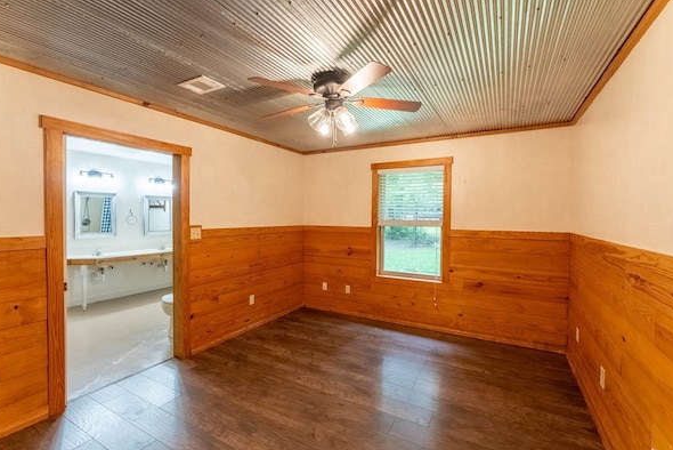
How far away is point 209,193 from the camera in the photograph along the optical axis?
10.4 feet

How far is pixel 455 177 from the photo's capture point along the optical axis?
3.48 meters

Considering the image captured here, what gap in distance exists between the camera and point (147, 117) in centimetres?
265

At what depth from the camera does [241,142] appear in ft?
11.6

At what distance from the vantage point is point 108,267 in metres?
5.00

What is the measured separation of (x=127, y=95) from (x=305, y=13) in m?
1.90

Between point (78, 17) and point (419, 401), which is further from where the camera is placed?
point (419, 401)

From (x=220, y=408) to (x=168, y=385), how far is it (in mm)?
627

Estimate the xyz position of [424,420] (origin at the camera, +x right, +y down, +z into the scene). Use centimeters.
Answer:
(62, 137, 203)

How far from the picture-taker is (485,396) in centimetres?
228

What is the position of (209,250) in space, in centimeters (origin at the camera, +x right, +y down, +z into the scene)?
(-135, 27, 318)

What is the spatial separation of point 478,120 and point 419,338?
2.51 metres

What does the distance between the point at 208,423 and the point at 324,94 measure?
241 cm

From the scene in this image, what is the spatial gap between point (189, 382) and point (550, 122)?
168 inches

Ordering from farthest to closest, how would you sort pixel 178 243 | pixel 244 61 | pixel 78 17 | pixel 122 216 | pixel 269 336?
1. pixel 122 216
2. pixel 269 336
3. pixel 178 243
4. pixel 244 61
5. pixel 78 17

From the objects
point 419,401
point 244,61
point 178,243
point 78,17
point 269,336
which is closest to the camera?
point 78,17

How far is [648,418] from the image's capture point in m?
1.29

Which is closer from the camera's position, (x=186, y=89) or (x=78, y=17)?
(x=78, y=17)

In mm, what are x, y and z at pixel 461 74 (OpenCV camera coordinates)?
(892, -1068, 2005)

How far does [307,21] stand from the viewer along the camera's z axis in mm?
1465

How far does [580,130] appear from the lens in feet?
8.58

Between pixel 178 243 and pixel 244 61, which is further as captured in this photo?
pixel 178 243

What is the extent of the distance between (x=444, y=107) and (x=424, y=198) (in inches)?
52.1
